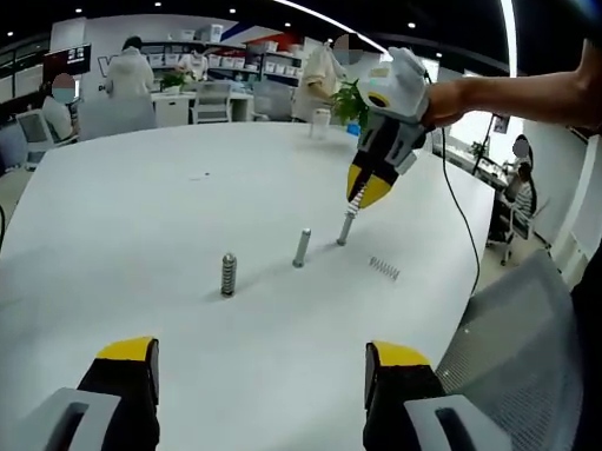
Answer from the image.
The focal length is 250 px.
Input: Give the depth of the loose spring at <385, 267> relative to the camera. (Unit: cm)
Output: 39.3 centimetres
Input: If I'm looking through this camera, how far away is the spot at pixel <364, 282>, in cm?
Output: 35.4 centimetres
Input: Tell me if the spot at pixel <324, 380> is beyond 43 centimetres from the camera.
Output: no
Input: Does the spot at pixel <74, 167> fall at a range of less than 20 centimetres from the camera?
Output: no
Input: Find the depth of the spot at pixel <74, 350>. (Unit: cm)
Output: 15.1 centimetres
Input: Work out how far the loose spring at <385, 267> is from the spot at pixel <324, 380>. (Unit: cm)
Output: 23.0 centimetres
